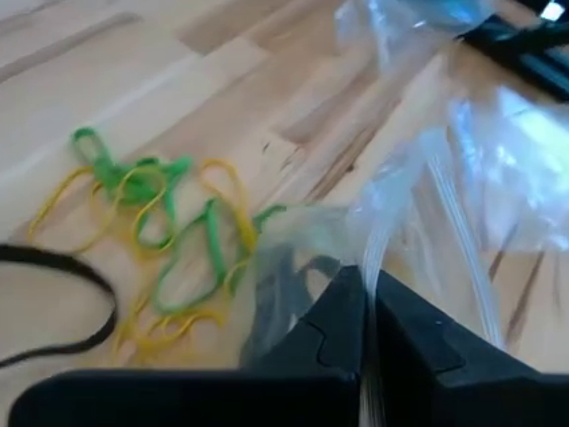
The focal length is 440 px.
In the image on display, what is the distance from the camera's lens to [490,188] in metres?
0.39

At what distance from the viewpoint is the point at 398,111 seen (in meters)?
0.42

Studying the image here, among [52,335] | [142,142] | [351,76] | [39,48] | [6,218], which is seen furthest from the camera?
[351,76]

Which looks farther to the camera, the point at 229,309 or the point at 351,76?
the point at 351,76

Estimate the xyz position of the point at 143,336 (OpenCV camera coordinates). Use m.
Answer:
(-0.081, 0.072, 0.257)

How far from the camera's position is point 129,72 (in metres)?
0.37

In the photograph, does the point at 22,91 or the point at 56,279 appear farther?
the point at 22,91

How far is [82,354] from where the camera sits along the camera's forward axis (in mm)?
245

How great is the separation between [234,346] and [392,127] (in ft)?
0.83

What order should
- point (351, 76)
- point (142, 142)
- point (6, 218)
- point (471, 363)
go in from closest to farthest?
1. point (471, 363)
2. point (6, 218)
3. point (142, 142)
4. point (351, 76)

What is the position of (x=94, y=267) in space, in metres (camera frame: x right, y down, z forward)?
(-0.116, 0.033, 0.273)

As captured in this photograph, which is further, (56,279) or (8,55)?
(8,55)

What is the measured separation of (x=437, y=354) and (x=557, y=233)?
391 millimetres

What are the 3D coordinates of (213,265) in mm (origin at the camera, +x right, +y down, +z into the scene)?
(-46, 35, 291)

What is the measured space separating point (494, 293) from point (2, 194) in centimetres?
35.6

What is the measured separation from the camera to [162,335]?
259 mm

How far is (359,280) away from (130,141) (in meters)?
0.28

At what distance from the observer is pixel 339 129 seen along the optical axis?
0.39 metres

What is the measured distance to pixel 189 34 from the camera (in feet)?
1.35

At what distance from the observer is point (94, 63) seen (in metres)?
0.36

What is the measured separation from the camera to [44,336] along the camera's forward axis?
246mm

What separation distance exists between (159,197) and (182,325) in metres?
0.09

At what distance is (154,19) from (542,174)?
0.40m
